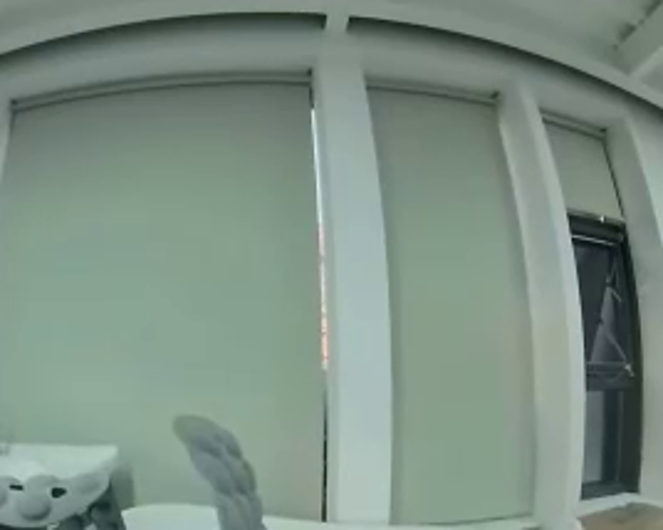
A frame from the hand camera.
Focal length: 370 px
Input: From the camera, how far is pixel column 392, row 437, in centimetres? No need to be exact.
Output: roughly 151 centimetres
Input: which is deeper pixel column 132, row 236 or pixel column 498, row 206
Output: pixel column 498, row 206
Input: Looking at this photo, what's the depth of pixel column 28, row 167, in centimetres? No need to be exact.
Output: roughly 157 centimetres
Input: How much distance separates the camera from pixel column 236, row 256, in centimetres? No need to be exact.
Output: roughly 163 centimetres
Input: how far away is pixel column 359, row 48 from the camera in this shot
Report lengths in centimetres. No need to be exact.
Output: roughly 195 centimetres
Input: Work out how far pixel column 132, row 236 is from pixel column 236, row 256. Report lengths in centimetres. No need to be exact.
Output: roughly 49 centimetres
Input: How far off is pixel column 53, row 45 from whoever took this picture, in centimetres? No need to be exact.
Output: roughly 167 centimetres
